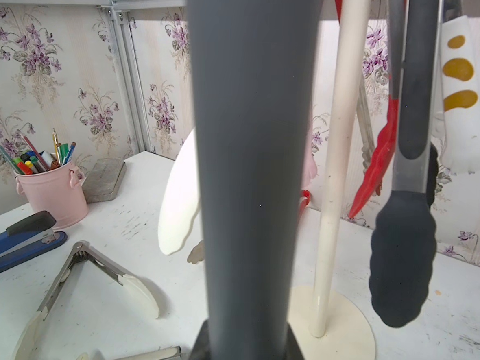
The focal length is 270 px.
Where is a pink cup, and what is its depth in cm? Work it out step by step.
Pixel: (53, 189)
Opposite edges: (48, 171), (62, 228)
Apparent size = sqrt((62 - 48)^2 + (228 - 171)^2) = 59 px
Actual size ≈ 11.1 cm
Distance = focal length * actual size / apparent size = 270 * 11.1 / 59 = 50.8 cm
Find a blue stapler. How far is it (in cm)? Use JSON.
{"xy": [29, 238], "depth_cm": 46.7}
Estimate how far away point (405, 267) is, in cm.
16.5
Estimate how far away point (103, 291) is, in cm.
41.3
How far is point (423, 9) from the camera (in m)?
0.14
